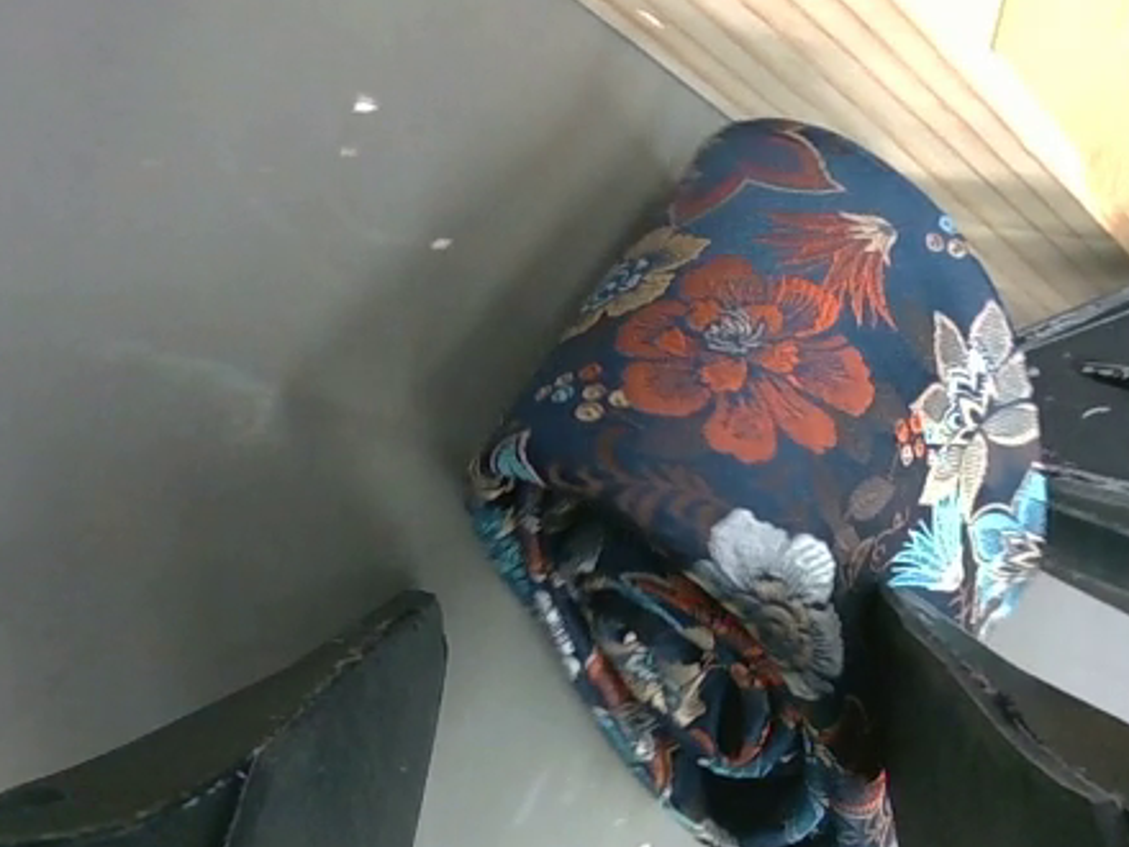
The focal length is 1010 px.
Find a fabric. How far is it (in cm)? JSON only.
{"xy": [778, 422], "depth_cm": 12.3}
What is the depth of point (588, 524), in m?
0.140
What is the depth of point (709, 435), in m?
0.121
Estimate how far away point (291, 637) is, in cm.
13.9
